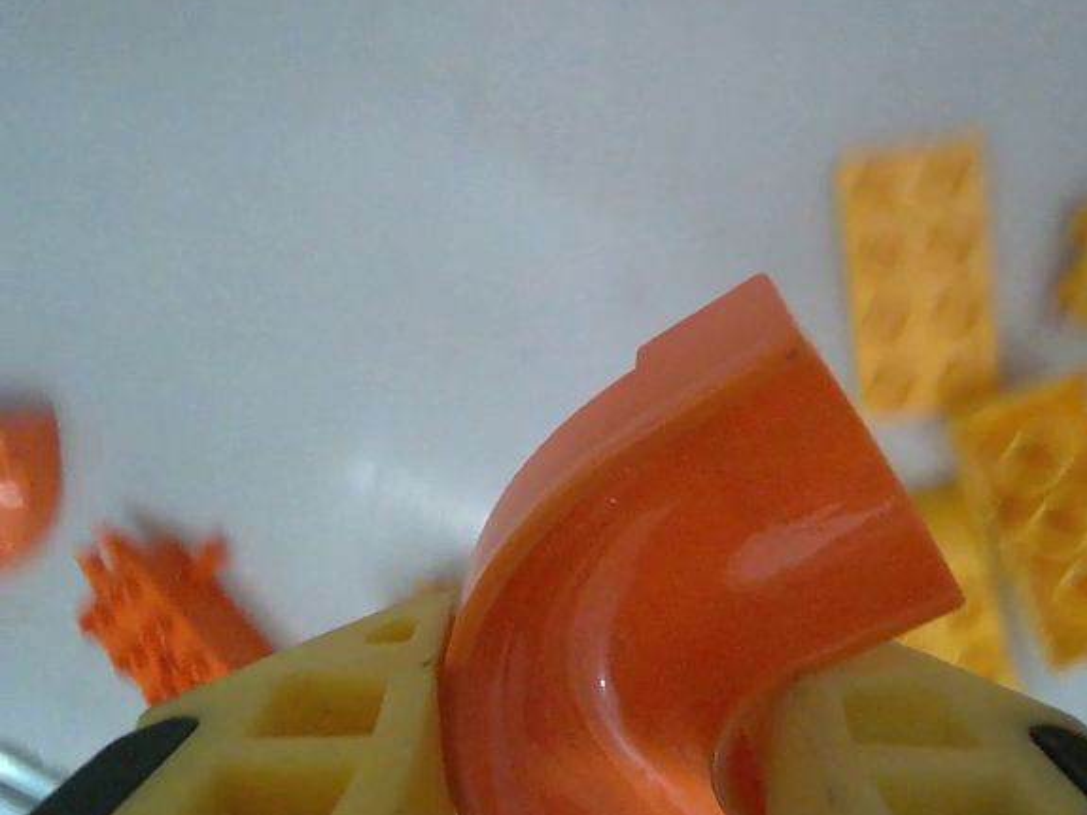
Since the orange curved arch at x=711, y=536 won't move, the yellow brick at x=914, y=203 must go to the left in the image to meet it.
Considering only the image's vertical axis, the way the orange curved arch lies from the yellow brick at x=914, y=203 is down.
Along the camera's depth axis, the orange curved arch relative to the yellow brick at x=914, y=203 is closer.
